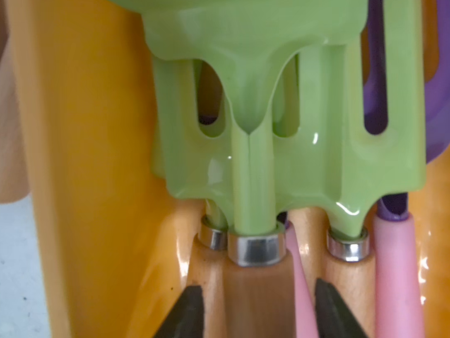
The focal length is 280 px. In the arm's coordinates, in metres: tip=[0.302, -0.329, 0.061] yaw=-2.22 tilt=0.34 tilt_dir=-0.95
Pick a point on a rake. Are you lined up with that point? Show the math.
Rake: at (251, 16)
Spot straight below the gripper: (249, 294)
Gap right in the picture ≈ 0.001 m
Gap up in the picture ≈ 0.083 m
Picture right, in the arm's axes = (cos(yaw), sin(yaw)) = (cos(-2.22), sin(-2.22)) = (-0.605, -0.797)
Picture up, in the arm's axes = (-sin(yaw), cos(yaw)) = (0.797, -0.605)
Move = gap right · picture right + gap up · picture up = 0.001 · (-0.605, -0.797) + 0.083 · (0.797, -0.605) = (0.066, -0.051) m
Goal = tip + move = (0.302, -0.329) + (0.066, -0.051) = (0.368, -0.380) m
Length of the move = √(0.066² + (-0.051)²) = 0.083 m
Lined up (within 0.02 m)? 0.083 ≥ 0.02, so no
